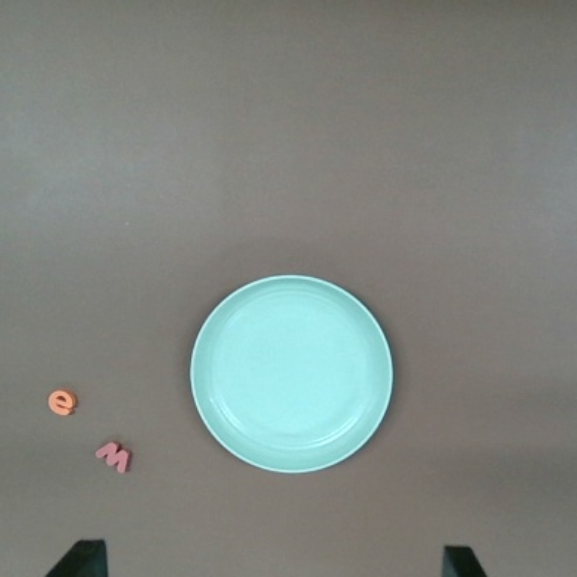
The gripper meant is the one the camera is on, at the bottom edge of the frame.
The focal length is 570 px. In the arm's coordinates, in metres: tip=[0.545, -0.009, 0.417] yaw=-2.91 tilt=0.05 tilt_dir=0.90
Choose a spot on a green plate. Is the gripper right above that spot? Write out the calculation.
Green plate: pixel (292, 371)
Spot straight below the gripper: (317, 349)
Gap right in the image ≈ -0.026 m
Gap up in the image ≈ -0.023 m
Image right, in the arm's axes = (cos(yaw), sin(yaw)) = (cos(-2.91), sin(-2.91)) = (-0.973, -0.230)
Image up, in the arm's axes = (-sin(yaw), cos(yaw)) = (0.230, -0.973)
Move = gap right * image right + gap up * image up = -0.026 * (-0.973, -0.230) + (-0.023) * (0.230, -0.973) = (0.020, 0.028) m
Goal = tip + move = (0.545, -0.009) + (0.020, 0.028) = (0.565, 0.019) m
Length of the move = sqrt(0.020^2 + 0.028^2) = 0.034 m
Lined up (within 0.02 m)? 0.034 >= 0.02, so no
